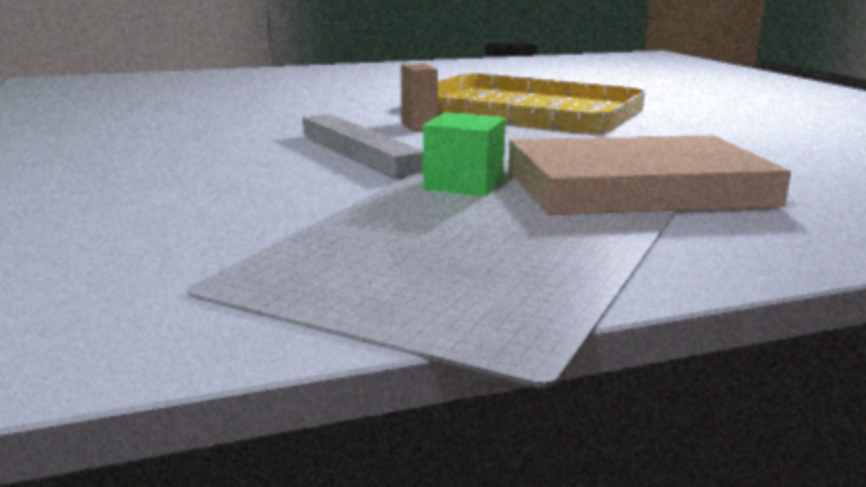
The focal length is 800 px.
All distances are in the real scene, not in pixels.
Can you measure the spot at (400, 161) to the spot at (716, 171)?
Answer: 24.8 centimeters
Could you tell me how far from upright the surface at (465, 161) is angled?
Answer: 0°
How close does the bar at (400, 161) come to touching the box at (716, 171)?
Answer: 7.0 centimeters
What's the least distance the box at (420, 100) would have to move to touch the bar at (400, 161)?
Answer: 7.7 centimeters
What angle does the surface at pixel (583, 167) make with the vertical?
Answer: 89°
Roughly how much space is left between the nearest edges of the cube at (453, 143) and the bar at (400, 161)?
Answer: 1.5 centimeters
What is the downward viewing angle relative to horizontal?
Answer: 21°
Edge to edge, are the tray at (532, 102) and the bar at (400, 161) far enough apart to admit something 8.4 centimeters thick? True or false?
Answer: true
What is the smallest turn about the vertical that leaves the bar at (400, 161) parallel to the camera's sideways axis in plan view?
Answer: 57°
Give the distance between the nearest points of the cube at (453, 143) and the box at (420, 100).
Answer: 17.2 centimeters
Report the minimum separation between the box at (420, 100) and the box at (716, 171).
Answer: 17.9 centimeters
